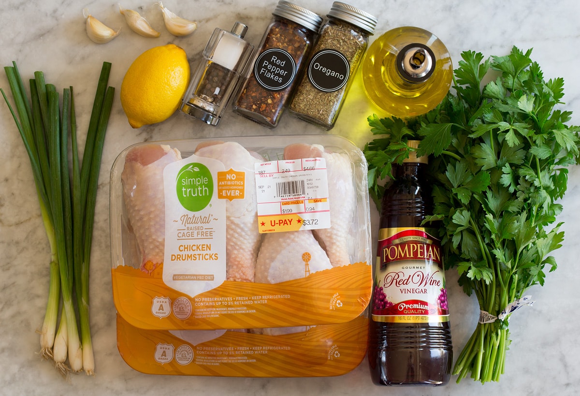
the raw chicken drumstick seen at (238, 210) distance from lens - 53.7 cm
direct distance the pepper grinder seen at (218, 74)–the raw chicken drumstick seen at (238, 210) - 14.2 cm
range to the chicken drumstick package seen at (240, 232) - 53.9 cm
depth at the lemon - 56.8 cm
3D dist the chicken drumstick package seen at (240, 232) to the lemon seen at (154, 84) - 16.4 cm
lens-to-pepper grinder distance - 58.3 cm
the red wine vinegar bottle seen at (408, 287) z distance from camera - 54.4 cm
